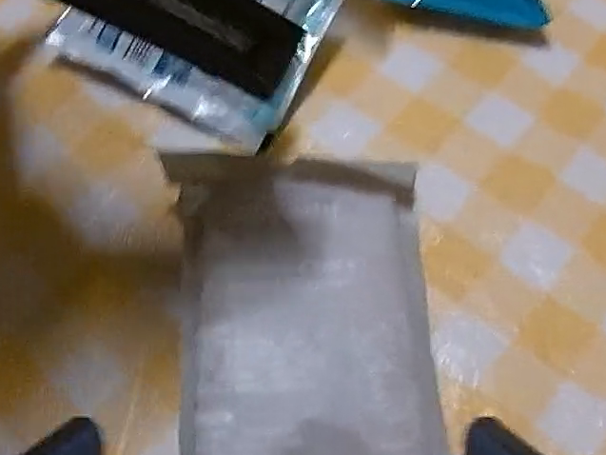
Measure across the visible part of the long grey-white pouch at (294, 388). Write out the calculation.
Physical size ≈ 7.2 cm
Edges: (181, 385), (438, 393)
Size in pixels = √((438 − 181)² + (393 − 385)²) = 257 px
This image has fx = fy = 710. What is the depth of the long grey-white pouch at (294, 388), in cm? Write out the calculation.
Depth = focal length × physical size ÷ size in pixels = 710 × 7.2 ÷ 257 = 19.9 cm
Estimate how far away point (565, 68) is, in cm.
24.9
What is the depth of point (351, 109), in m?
0.246
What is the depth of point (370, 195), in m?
0.222
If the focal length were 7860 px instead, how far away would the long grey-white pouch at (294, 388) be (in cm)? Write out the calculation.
Depth = focal length × physical size ÷ size in pixels = 7860 × 7.2 ÷ 257 = 220.2 cm
